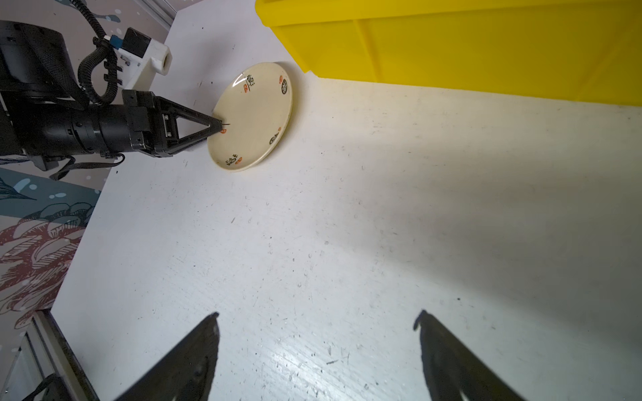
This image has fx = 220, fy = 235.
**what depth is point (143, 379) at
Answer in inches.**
2.5 in

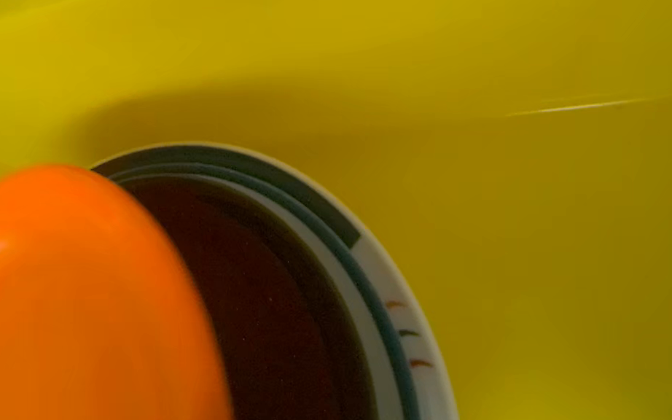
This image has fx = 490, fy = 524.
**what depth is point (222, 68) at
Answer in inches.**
6.3 in

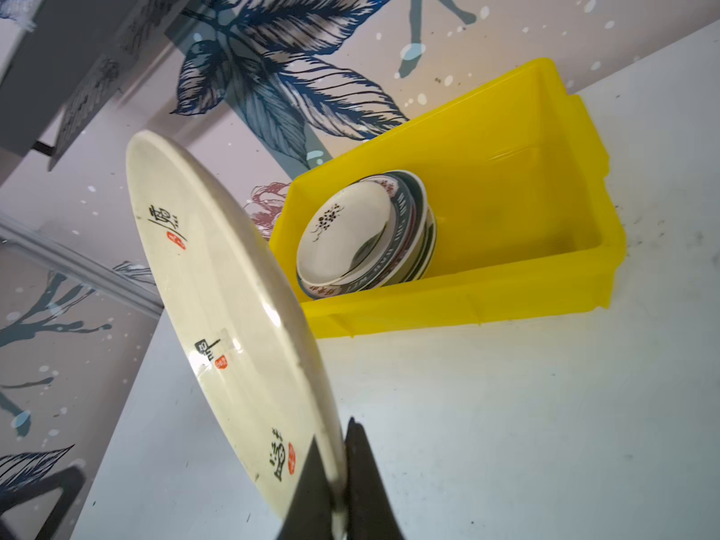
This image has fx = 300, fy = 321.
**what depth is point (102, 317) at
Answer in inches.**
26.9 in

